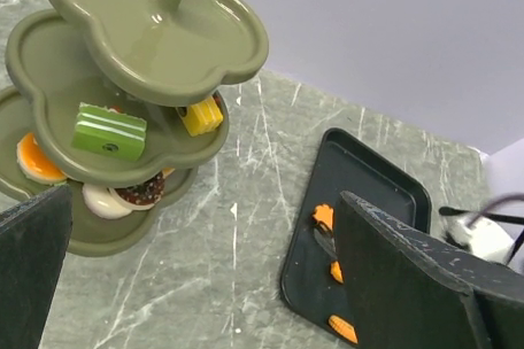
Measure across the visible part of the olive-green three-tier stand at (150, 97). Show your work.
Actual size ≈ 24.4 cm
Endpoints: (14, 30), (227, 136)
Size in the image = √((227 - 14)² + (136 - 30)²) = 238 px
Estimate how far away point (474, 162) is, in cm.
96.9
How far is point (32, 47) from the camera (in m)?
0.45
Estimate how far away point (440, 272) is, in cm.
8.0
